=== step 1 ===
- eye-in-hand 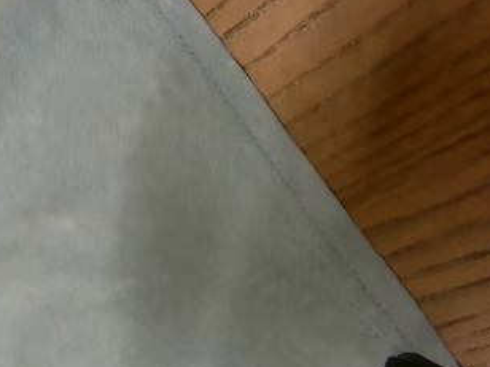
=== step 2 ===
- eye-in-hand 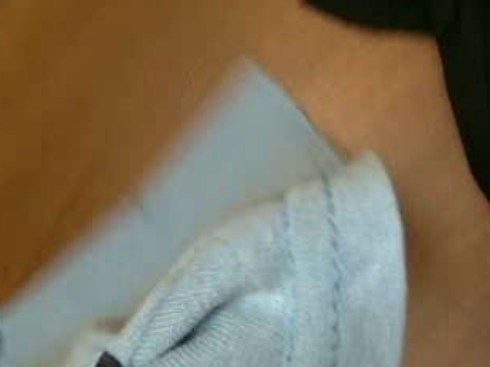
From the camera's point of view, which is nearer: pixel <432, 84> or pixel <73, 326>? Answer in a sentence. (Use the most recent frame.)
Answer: The closer one is pixel <432, 84>.
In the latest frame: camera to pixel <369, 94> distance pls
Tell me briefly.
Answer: 48.0cm.
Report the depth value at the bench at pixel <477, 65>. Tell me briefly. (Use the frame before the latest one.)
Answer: Depth: 14.8cm.
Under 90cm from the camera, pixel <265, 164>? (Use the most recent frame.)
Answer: yes
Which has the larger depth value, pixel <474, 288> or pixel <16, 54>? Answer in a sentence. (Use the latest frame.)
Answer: I'd go with pixel <16, 54>.
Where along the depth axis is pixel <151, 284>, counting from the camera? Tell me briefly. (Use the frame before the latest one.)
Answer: Estimated at 18.0cm.
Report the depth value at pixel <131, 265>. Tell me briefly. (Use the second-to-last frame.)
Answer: Roughly 18.0cm from the viewpoint.
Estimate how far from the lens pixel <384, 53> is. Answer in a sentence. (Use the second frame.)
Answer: That's 48.0cm.
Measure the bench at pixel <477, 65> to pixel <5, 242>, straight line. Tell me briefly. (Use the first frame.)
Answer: Roughly 16.4cm in a straight line.
